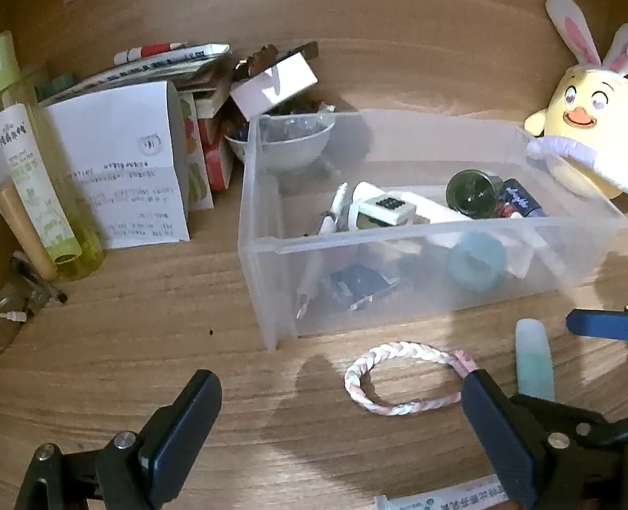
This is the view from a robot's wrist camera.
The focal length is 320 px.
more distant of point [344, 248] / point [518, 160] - point [518, 160]
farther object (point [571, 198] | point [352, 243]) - point [571, 198]
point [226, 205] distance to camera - 287 millimeters
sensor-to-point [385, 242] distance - 133 millimeters
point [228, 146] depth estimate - 288 millimeters
